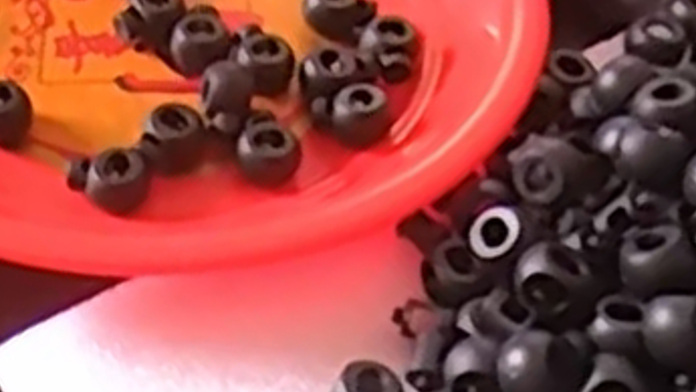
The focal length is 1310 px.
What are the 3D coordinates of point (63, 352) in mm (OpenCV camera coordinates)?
(-69, 38, 316)

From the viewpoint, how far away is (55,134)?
0.371 metres

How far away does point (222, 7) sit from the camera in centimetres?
41.3

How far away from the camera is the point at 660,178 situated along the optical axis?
33.3 cm

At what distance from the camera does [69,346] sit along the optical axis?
12.46 inches

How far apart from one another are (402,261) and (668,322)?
7.2 cm

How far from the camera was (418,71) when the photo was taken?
392mm

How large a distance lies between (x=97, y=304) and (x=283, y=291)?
49mm

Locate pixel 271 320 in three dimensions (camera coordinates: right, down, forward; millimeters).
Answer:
(-20, 32, 340)

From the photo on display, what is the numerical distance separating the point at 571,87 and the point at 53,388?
0.559 ft

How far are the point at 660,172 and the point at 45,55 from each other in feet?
0.591

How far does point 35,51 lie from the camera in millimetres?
389

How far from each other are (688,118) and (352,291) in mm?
98

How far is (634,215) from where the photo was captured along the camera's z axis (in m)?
0.326

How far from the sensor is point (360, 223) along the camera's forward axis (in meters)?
0.333

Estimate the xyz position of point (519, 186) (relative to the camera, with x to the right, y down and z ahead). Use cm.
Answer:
(4.4, -0.2, 34.7)

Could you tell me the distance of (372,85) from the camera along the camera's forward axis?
37.4 cm
